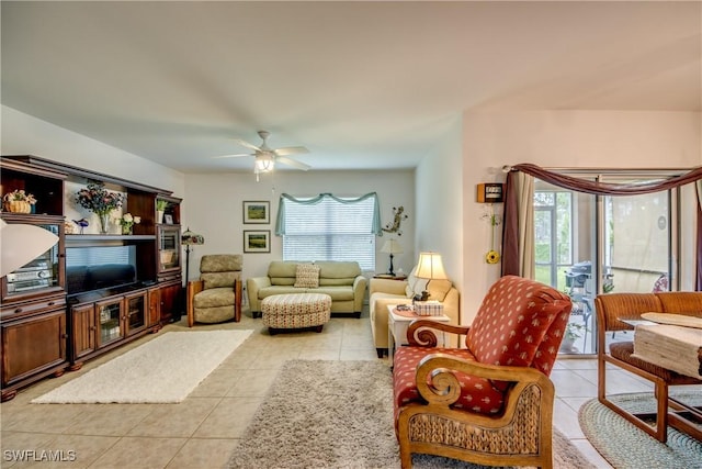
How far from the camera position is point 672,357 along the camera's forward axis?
1719 millimetres

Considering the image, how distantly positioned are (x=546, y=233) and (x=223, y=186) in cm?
534

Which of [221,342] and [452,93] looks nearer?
[452,93]

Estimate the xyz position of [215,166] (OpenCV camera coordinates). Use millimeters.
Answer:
(-2348, -1179, 5199)

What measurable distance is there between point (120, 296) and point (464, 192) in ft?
13.3

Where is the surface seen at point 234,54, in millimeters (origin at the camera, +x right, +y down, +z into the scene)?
(-781, -1203, 2006)

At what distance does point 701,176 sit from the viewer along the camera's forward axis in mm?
2768

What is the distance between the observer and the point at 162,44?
6.21 ft

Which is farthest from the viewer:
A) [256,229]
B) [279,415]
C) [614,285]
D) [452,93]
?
[256,229]

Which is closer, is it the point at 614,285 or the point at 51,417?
the point at 51,417

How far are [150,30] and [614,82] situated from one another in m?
3.42

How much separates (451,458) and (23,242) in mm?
2167

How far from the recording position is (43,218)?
270 cm

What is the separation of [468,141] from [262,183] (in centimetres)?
403

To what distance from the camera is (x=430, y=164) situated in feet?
14.2

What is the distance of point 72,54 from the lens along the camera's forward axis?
1.99m

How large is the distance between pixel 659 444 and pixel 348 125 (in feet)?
11.5

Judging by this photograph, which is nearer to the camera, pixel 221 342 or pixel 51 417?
pixel 51 417

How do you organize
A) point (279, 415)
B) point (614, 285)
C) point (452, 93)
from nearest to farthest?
point (279, 415) < point (452, 93) < point (614, 285)

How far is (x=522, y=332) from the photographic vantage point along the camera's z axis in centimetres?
156

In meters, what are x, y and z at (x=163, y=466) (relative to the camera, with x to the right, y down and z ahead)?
(-1.09, 1.35, 1.75)

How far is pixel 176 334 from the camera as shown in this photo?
160 inches

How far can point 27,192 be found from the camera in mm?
2885
